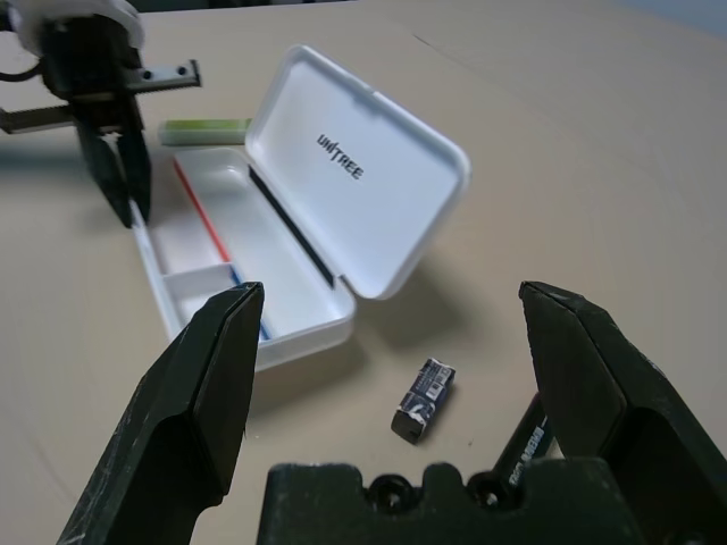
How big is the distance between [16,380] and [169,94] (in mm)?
340

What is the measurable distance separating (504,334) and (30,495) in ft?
0.80

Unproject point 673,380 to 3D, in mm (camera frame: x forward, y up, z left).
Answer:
(248, -62, -178)

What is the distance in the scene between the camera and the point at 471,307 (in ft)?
0.92

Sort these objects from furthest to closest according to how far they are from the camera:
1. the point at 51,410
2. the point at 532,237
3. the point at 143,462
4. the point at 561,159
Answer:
the point at 561,159 > the point at 532,237 > the point at 51,410 > the point at 143,462

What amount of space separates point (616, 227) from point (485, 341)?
0.584 ft

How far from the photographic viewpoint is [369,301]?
27.8 centimetres

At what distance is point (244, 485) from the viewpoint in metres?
0.19

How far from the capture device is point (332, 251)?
10.19 inches

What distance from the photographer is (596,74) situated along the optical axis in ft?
2.05

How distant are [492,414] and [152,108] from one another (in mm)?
414

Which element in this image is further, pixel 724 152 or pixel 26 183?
pixel 724 152

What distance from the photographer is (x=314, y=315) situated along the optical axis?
0.25 meters

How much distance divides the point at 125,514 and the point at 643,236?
1.275ft

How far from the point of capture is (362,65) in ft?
1.88

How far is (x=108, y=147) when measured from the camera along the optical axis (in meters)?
0.30

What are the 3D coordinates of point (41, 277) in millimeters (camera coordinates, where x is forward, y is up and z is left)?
(270, -4, 192)

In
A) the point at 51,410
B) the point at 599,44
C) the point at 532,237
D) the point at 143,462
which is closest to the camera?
the point at 143,462

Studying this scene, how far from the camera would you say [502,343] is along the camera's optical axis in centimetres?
25.9

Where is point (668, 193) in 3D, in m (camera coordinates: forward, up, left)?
(0.398, 0.071, -0.282)

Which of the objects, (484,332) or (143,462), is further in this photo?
(484,332)

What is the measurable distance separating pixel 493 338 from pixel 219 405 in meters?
0.21

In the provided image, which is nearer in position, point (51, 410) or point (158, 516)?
point (158, 516)
